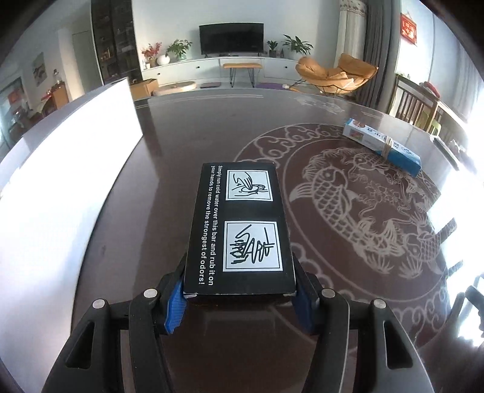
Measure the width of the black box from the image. 0.05 meters.
